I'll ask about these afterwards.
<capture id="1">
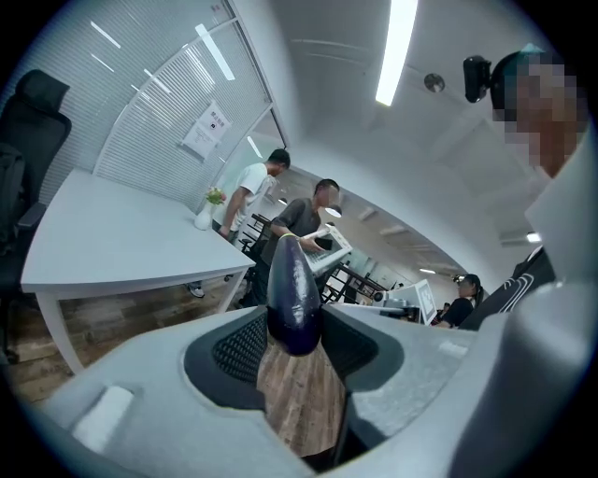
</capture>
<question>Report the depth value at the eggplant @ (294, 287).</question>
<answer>0.4 feet</answer>
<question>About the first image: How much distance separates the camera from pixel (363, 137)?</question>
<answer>7.9 feet</answer>
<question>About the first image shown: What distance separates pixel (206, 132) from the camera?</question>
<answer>3.4 feet</answer>
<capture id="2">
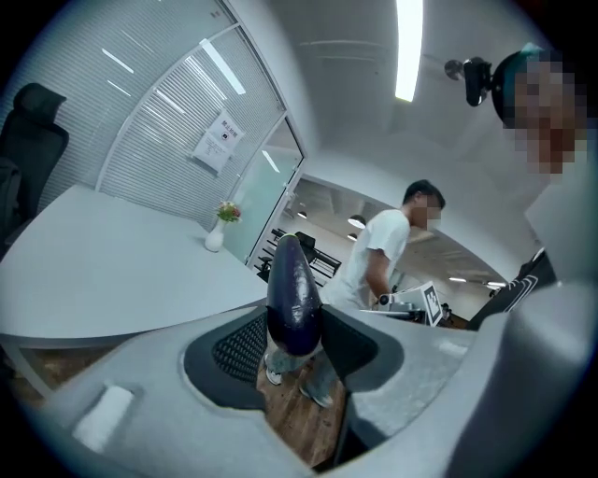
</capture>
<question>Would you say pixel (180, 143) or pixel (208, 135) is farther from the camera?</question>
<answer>pixel (208, 135)</answer>
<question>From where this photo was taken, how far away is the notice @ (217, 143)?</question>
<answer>3.4 feet</answer>
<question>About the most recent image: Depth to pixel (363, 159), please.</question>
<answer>7.3 feet</answer>
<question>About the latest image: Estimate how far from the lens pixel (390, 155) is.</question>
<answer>6.9 feet</answer>
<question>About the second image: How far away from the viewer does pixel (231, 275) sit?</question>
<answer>2.2 feet</answer>
